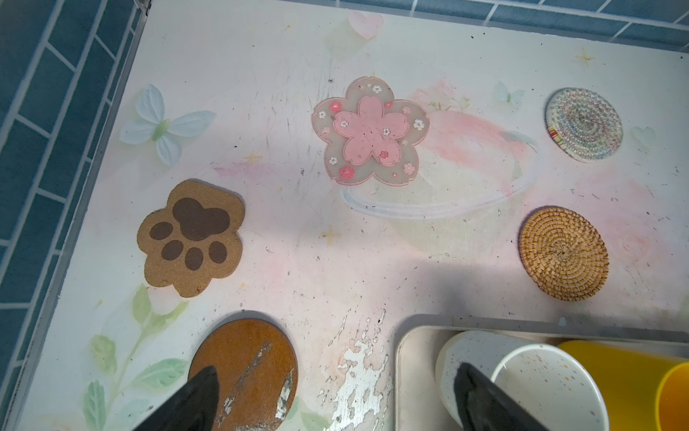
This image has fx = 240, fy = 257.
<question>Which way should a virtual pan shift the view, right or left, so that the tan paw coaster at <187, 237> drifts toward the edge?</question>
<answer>right</answer>
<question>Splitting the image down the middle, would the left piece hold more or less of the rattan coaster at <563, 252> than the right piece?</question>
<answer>less</answer>
